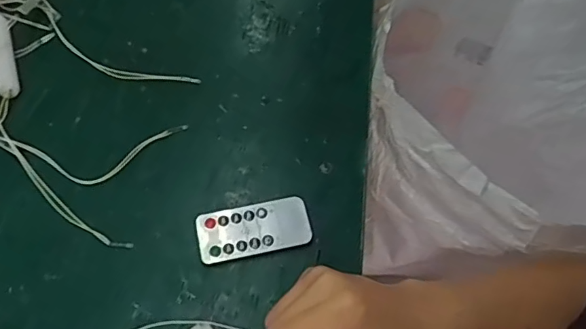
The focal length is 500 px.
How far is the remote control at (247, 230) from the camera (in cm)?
37.9
